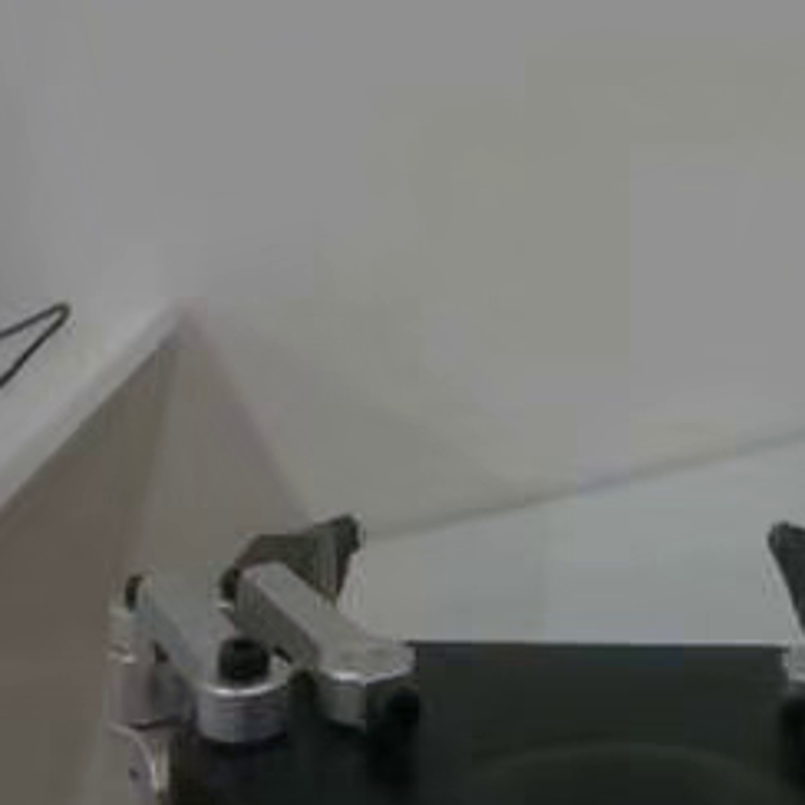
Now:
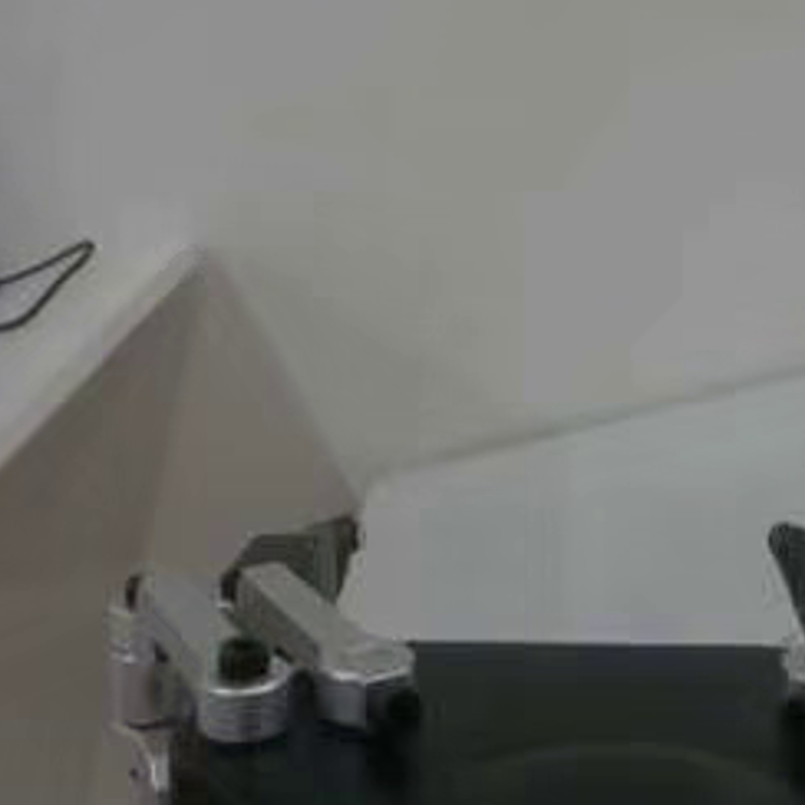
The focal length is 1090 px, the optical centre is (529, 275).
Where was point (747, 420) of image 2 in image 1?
[729, 494]
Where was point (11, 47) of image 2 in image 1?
out of view
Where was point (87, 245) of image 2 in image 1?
[63, 308]
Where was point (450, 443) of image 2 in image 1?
[429, 512]
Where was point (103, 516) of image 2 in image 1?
[74, 583]
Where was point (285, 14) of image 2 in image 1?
[270, 81]
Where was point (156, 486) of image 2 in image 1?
[129, 553]
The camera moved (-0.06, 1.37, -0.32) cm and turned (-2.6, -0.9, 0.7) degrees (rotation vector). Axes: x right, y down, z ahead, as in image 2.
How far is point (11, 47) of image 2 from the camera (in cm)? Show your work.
Match in image 1: out of view, so can't triangulate
Depth by eye ≈ 70.4 cm
